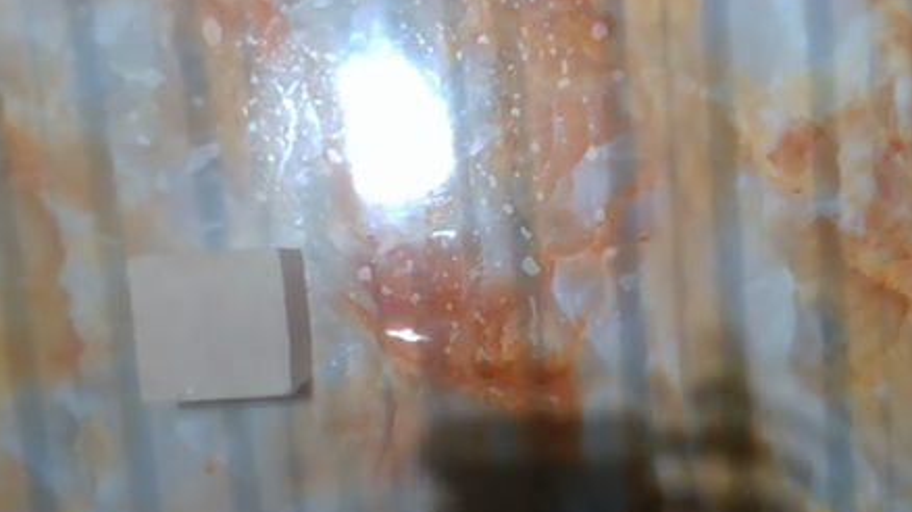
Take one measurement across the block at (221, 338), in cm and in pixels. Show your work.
Real size ≈ 5.7 cm
Edges: (215, 252), (226, 400)
Size in the image = √((226 − 215)² + (400 − 252)²) = 148 px
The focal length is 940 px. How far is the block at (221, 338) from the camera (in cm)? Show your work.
Depth = focal length × real size ÷ size in the image = 940 × 5.7 ÷ 148 = 36.2 cm
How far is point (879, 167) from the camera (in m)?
0.419
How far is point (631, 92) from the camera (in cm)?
41.3
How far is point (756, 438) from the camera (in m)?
0.431
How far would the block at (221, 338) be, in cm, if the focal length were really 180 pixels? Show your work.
Depth = focal length × real size ÷ size in the image = 180 × 5.7 ÷ 148 = 6.9 cm
